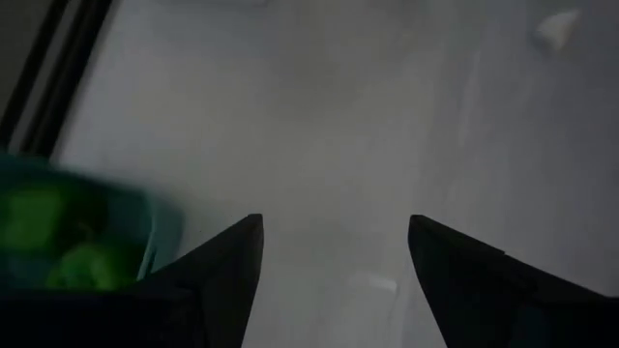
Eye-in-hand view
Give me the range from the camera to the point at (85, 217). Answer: Around 0.298 meters
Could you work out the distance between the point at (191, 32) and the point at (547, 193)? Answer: Around 0.442 meters
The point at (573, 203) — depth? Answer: Around 0.317 meters
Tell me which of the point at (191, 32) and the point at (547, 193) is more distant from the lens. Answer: The point at (191, 32)
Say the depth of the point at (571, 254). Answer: Around 0.310 meters
